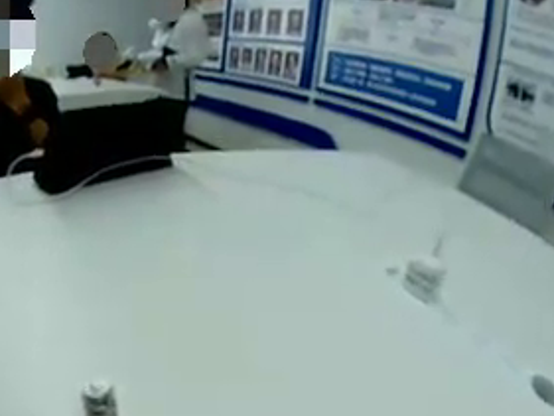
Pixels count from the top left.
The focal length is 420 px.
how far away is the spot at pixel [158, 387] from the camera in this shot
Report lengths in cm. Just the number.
23
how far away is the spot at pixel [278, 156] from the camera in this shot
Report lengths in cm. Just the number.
87
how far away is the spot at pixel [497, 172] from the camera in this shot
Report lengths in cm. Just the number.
171
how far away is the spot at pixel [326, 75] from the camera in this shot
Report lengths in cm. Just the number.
280
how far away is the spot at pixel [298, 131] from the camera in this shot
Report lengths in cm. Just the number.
312
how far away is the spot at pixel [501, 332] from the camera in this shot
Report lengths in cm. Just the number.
38
